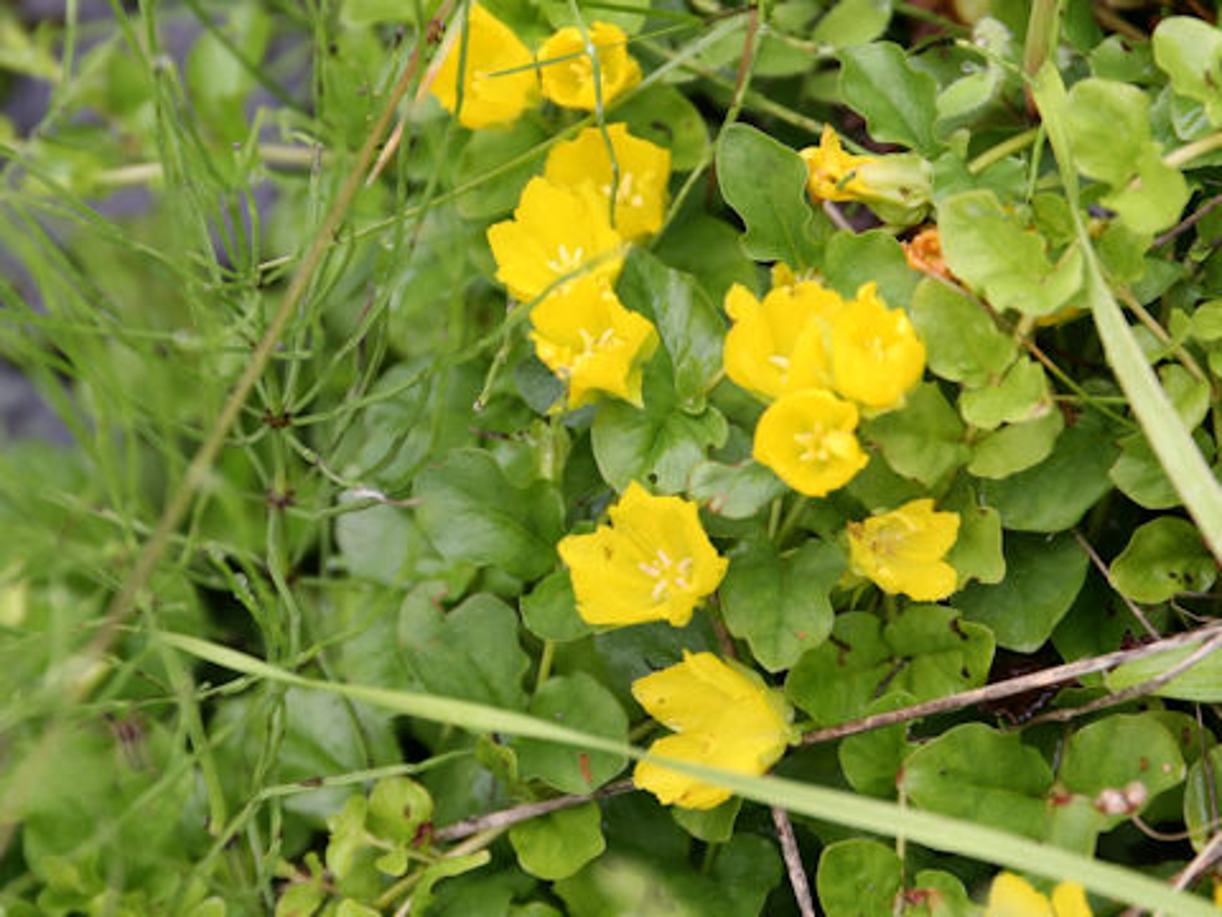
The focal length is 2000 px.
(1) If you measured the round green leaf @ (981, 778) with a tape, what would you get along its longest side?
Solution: It measures roughly 2.0 cm.
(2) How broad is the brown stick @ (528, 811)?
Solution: About 0.2 cm, judging by the image.
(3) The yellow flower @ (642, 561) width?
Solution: About 2.0 cm, judging by the image.
